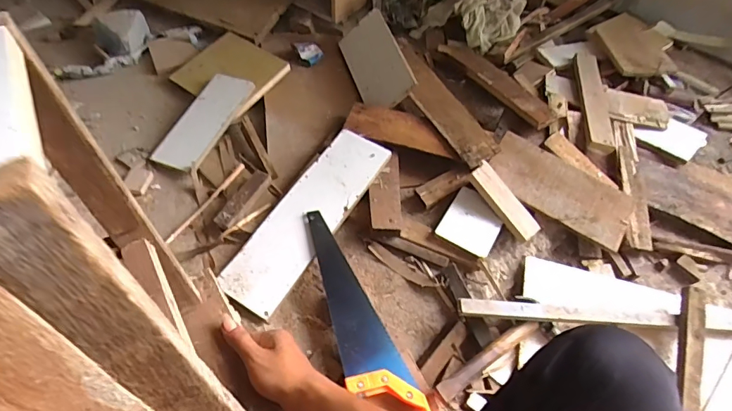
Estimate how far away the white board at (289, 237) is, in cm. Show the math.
Opposite edges: (365, 138), (238, 303)
Real size ≈ 39.2 cm
Size in the image = √((365 − 238)² + (303 − 138)²) = 208 px
Focal length ≈ 460 px
Depth = focal length × real size / size in the image = 460 × 39.2 / 208 = 86.7 cm
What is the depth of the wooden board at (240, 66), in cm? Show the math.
Opposite edges: (169, 78), (290, 65)
Real size ≈ 29.1 cm
Size in the image = √((290 − 169)² + (78 − 65)²) = 122 px
Depth = focal length × real size / size in the image = 460 × 29.1 / 122 = 109.7 cm
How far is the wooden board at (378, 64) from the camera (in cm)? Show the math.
Opposite edges: (355, 25), (396, 105)
Real size ≈ 21.4 cm
Size in the image = √((396 − 355)² + (105 − 25)²) = 90 px
Depth = focal length × real size / size in the image = 460 × 21.4 / 90 = 109.4 cm
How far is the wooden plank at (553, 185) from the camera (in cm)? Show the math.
Opposite edges: (493, 156), (626, 228)
Real size ≈ 30.1 cm
Size in the image = √((626 − 493)² + (228 − 156)²) = 151 px
Depth = focal length × real size / size in the image = 460 × 30.1 / 151 = 91.7 cm
